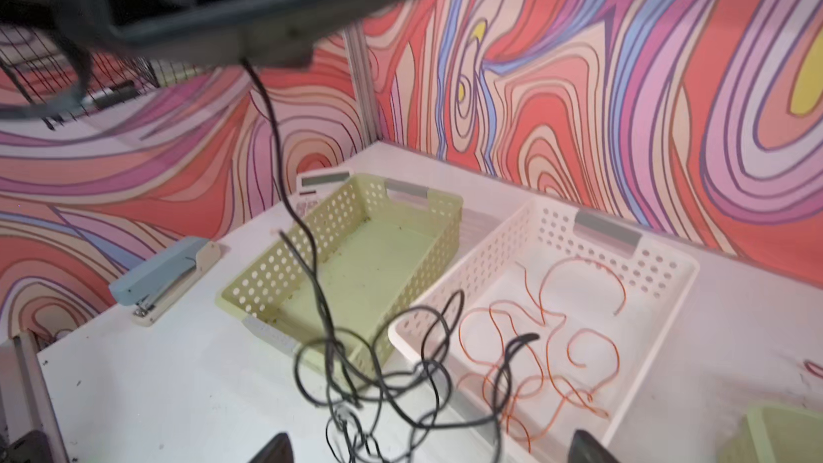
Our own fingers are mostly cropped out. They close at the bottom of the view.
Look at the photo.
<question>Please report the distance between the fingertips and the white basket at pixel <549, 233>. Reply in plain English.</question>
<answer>The white basket at pixel <549, 233> is located 44.3 centimetres from the end effector's fingertips.</answer>
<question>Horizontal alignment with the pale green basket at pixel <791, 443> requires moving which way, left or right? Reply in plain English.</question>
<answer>With the gripper as reference, the pale green basket at pixel <791, 443> sits to the right.</answer>
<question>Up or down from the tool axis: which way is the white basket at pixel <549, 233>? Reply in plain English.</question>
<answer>In the tool frame, the vertical direction toward the white basket at pixel <549, 233> is down.</answer>
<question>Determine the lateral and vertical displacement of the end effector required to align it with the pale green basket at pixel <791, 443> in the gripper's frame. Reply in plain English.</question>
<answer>To line the gripper up with the pale green basket at pixel <791, 443> in its own frame, it should move 30.5 centimetres to the right and 16.4 centimetres down.</answer>
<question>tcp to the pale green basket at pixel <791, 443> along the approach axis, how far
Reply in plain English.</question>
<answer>The approach-axis offset between the TCP and the pale green basket at pixel <791, 443> is 11.8 centimetres.</answer>
